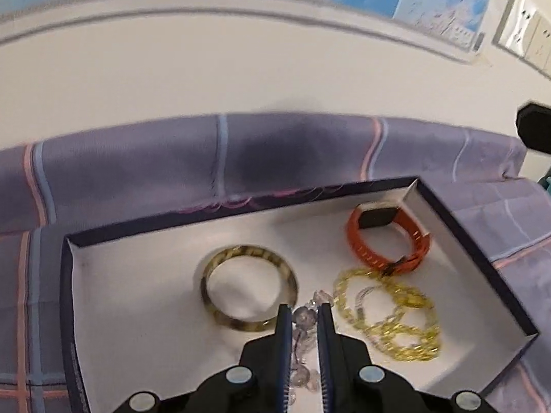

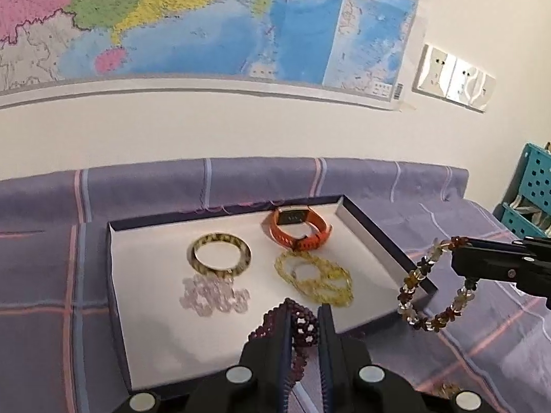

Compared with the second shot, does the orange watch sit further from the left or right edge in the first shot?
left
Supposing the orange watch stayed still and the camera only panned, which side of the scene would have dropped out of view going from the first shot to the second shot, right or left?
left
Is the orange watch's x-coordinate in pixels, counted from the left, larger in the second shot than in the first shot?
no
